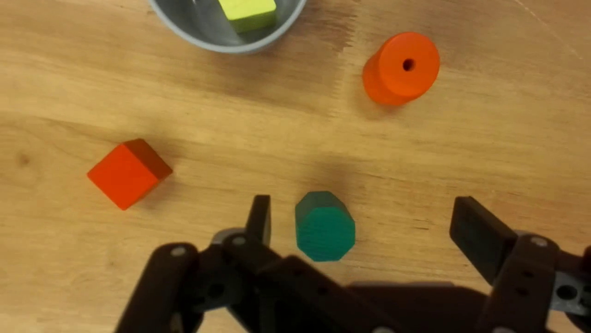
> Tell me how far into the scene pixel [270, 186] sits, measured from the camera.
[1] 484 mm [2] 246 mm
[2]
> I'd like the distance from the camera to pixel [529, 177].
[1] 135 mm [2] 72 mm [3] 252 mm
[3]
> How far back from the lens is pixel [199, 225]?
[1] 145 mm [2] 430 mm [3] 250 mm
[3]
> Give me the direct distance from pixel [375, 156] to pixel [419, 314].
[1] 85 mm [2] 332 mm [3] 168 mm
[3]
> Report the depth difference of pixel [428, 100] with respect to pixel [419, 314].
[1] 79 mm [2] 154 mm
[2]
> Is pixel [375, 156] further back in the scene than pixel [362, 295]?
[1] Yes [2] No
[1]
